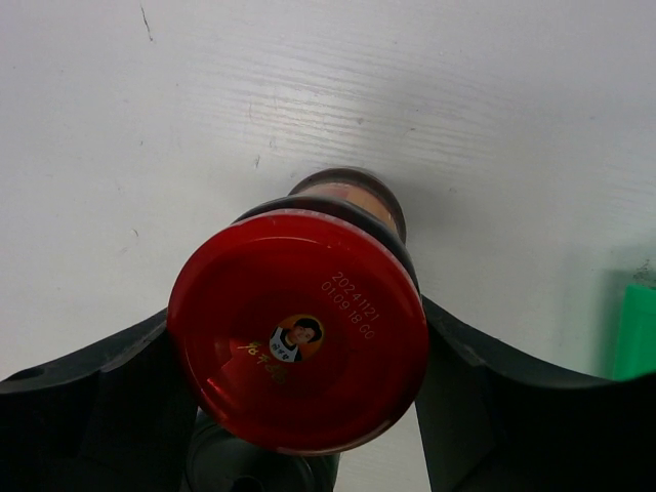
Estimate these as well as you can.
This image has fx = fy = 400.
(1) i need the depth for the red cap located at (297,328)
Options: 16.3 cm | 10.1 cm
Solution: 10.1 cm
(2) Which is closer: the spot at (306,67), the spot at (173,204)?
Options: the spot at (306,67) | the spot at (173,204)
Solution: the spot at (306,67)
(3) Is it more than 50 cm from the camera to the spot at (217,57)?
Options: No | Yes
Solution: No
